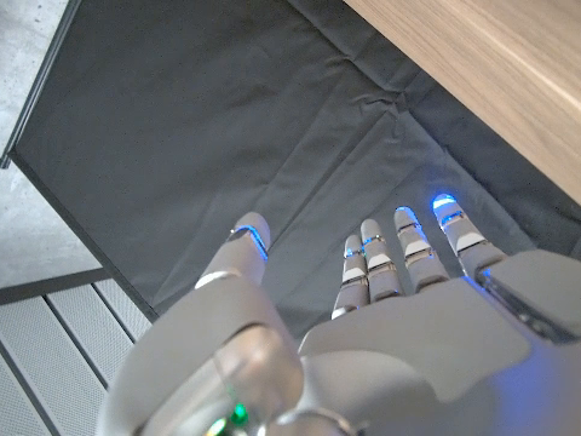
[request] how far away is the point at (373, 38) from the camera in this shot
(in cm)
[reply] Estimated at 48.6 cm.
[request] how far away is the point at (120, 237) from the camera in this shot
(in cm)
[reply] 76.9 cm or so.
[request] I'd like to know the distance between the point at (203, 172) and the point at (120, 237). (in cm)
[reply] That's roughly 30.8 cm.
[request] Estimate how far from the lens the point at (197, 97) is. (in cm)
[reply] 63.7 cm.
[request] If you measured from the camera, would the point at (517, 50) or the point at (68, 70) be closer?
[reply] The point at (517, 50) is nearer the lens.
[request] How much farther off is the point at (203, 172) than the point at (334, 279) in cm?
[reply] Roughly 9.9 cm.
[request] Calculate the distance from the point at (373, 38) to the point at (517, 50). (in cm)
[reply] Around 30.4 cm, point to point.
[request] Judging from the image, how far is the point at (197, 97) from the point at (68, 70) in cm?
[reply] Best guess: 38.9 cm.
